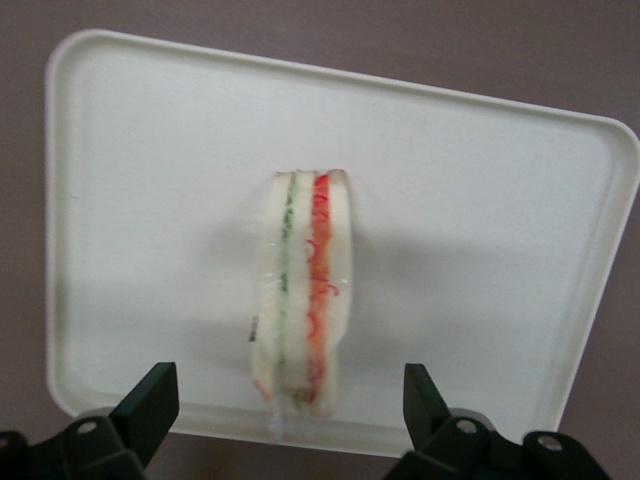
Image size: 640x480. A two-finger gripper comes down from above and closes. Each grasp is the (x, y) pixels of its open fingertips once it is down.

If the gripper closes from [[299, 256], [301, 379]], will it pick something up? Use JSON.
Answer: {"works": false, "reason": "too_narrow"}

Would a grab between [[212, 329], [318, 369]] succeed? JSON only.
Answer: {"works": false, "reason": "finger_hits_object"}

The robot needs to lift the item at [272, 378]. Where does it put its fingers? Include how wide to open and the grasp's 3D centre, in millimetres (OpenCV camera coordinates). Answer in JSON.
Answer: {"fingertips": [[241, 289], [365, 296]], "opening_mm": 74, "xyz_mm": [-11, 28, 232]}

